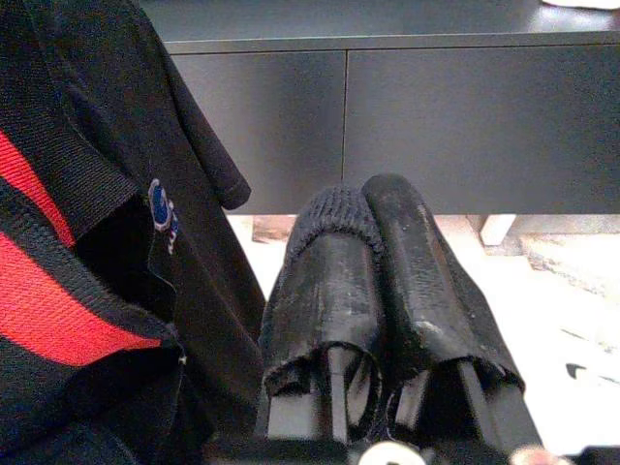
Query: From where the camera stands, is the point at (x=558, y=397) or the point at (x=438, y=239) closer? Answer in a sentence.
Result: Looking at the point at (x=558, y=397) and the point at (x=438, y=239), what sits nearer the lens is the point at (x=438, y=239).
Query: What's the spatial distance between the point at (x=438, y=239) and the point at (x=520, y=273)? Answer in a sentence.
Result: The distance separating the point at (x=438, y=239) and the point at (x=520, y=273) is roughly 93.5 centimetres.
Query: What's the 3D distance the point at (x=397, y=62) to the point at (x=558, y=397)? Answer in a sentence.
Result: The Euclidean distance from the point at (x=397, y=62) to the point at (x=558, y=397) measures 66.3 centimetres.
